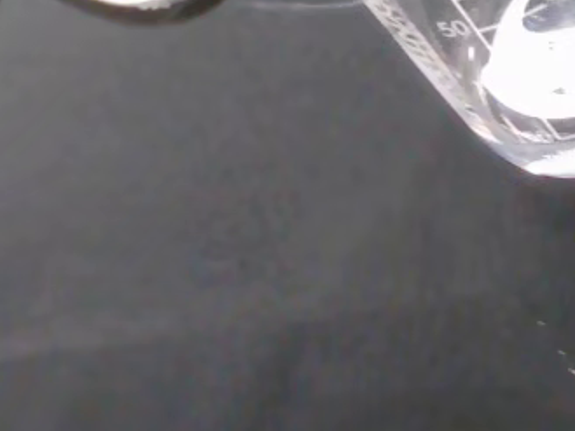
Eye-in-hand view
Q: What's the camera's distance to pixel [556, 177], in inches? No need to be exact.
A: 9 inches
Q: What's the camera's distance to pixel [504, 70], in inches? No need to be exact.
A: 8 inches
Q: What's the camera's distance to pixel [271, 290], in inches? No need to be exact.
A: 10 inches
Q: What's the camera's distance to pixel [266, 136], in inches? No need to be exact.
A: 11 inches
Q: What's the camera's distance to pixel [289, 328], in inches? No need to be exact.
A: 10 inches
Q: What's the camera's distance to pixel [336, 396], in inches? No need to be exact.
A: 9 inches
